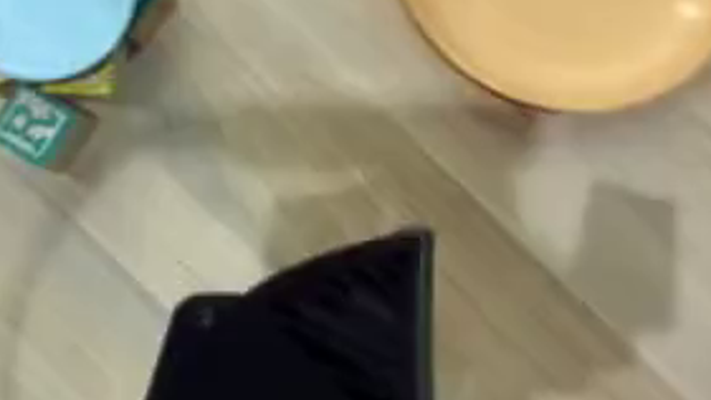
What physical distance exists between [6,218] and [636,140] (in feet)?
1.011

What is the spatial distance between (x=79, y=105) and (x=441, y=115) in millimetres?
174

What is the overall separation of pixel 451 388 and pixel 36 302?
20.2 centimetres

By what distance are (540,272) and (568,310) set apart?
23mm

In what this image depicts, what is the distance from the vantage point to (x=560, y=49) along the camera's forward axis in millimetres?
450

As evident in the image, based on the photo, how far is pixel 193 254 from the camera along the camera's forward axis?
1.479 ft

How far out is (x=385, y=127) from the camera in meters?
0.453

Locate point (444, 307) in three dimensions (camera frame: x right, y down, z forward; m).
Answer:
(0.043, 0.052, 0.446)

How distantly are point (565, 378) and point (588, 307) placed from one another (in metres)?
0.036

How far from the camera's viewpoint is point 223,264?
45.0 centimetres

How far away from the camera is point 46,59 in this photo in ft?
1.328

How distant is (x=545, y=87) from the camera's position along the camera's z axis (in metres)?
0.443

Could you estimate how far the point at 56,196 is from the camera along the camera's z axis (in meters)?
0.454

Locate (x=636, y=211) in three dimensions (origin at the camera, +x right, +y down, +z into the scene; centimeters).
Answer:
(14.0, 0.6, 44.9)

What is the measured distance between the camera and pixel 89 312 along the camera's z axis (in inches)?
17.73

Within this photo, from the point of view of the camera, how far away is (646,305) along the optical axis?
44.6 cm

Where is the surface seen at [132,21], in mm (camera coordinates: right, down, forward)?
(-98, -79, 419)

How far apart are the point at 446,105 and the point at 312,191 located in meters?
0.078
